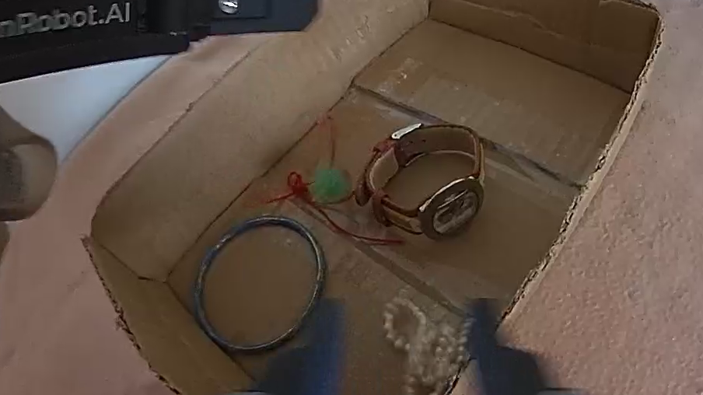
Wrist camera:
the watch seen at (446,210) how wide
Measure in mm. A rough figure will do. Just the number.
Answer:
57
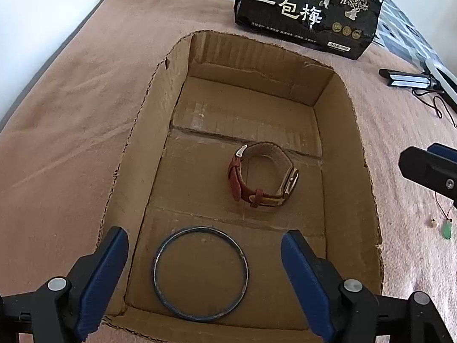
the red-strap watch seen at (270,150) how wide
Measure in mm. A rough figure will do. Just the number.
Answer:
59
